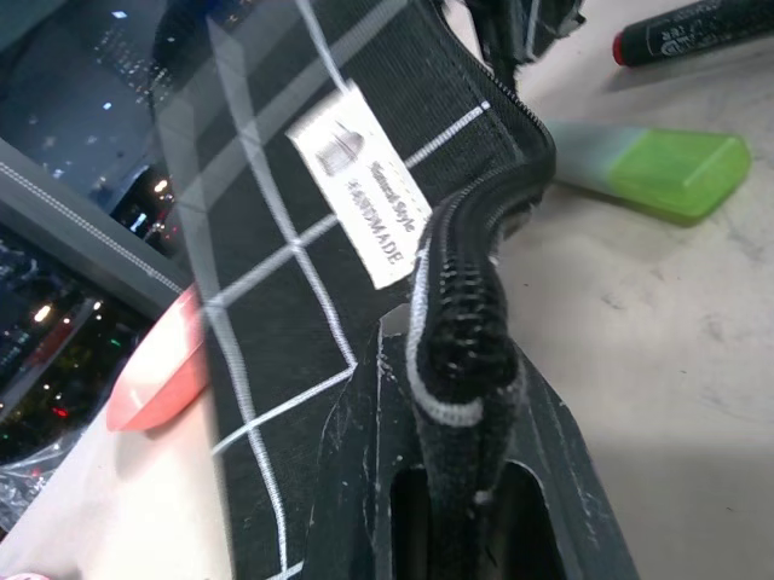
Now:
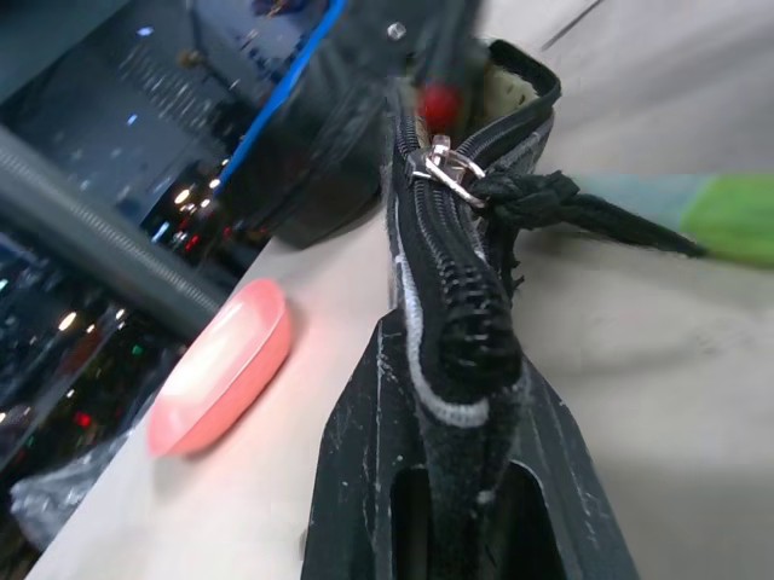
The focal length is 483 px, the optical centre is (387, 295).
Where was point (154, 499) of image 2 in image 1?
[113, 475]
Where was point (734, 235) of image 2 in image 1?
[652, 186]
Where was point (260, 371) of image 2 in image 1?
hidden
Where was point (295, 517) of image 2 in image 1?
hidden
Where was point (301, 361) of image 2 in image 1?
hidden
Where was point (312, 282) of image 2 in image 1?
hidden
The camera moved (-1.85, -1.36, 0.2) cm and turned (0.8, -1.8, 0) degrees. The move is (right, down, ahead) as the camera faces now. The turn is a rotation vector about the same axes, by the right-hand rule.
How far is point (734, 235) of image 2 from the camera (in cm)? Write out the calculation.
Same point in image 1: (652, 186)
Lens distortion: small
Without the rotation = (652, 186) rotated by (-0.8, 1.8, 0) degrees = (671, 191)
Parallax in x = 671 - 734 = -63 px
Pixels from centre = 671 - 387 = 284 px
Depth = (focal length * move right - pixels from centre * move ahead) / parallax = (483 * (-1.85) - 284 * 0.2) / (-63) = (-893.55 - 56.8) / (-63) = -950.35 / (-63) = 15.1 cm
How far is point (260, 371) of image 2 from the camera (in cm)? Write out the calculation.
Same point in image 1: hidden, so can't triangulate
Depth ≈ 34.3 cm
